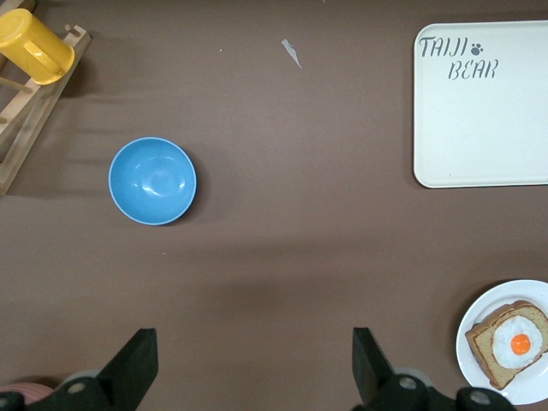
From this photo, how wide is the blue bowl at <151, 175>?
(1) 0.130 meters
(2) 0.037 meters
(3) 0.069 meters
1
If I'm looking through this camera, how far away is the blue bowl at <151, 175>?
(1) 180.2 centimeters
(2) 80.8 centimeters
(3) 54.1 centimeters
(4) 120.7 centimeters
3
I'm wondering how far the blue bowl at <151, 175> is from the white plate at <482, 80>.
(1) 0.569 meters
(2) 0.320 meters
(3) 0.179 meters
1
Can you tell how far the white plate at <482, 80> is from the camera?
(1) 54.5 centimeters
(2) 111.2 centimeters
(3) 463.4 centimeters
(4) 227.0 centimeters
1
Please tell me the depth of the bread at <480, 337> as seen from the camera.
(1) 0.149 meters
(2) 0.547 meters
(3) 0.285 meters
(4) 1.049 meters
2
